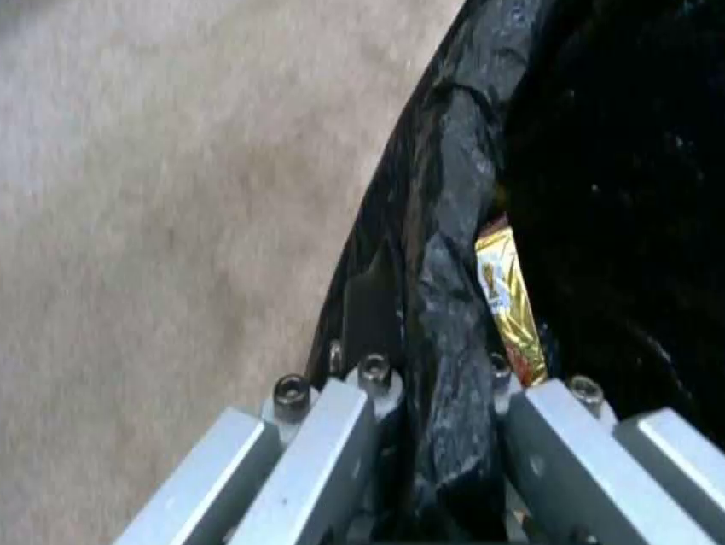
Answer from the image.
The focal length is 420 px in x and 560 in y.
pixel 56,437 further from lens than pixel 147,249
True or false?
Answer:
False.
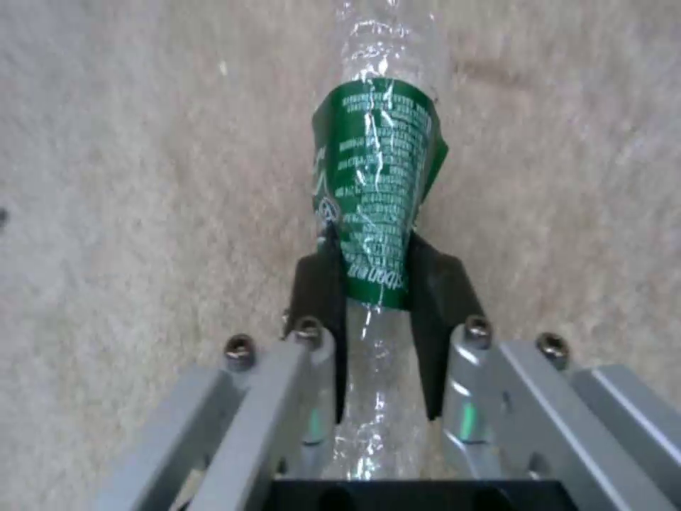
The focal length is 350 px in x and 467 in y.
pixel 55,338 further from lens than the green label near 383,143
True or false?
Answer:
True.
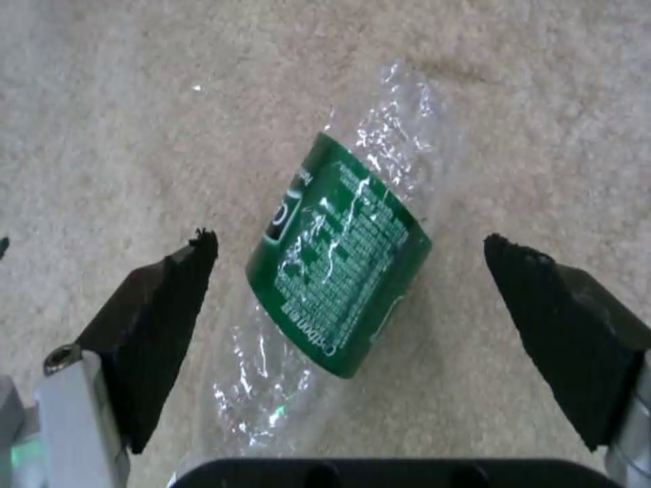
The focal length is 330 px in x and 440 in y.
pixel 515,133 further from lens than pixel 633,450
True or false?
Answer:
True.
